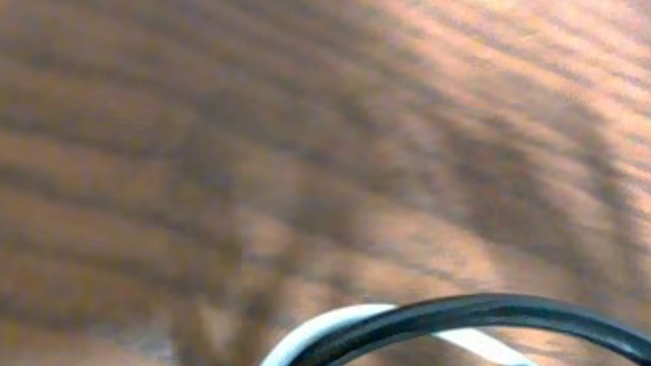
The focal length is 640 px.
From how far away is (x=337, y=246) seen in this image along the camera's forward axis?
13.2 centimetres

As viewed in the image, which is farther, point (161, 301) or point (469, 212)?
point (469, 212)

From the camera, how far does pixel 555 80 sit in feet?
0.522

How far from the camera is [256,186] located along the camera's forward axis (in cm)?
12.4

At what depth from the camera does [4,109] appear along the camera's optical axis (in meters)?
0.102

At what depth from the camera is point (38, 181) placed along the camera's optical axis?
0.342 ft

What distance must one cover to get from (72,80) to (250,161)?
3.6cm

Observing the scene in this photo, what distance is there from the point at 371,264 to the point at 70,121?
0.067 meters

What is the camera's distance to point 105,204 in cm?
11.0

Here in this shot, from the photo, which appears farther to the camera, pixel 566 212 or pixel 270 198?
pixel 566 212

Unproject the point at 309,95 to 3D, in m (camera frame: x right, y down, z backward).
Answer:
(-0.004, -0.017, -0.128)

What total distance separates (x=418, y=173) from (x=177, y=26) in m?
0.060

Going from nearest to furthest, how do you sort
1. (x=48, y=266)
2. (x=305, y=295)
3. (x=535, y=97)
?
1. (x=48, y=266)
2. (x=305, y=295)
3. (x=535, y=97)

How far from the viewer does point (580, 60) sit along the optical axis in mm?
163

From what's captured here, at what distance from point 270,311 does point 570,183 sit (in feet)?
0.271

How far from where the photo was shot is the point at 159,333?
11.5cm

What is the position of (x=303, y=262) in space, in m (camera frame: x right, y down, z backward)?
(-0.005, 0.016, -0.129)

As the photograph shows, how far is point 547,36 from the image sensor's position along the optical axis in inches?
6.20

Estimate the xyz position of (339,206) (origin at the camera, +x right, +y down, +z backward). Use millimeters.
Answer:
(2, 5, -132)

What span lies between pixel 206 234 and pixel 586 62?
10.3 centimetres

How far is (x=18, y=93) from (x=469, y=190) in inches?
3.78

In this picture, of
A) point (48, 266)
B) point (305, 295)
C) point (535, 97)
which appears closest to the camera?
point (48, 266)

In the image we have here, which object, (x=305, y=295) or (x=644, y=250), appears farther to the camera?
(x=644, y=250)
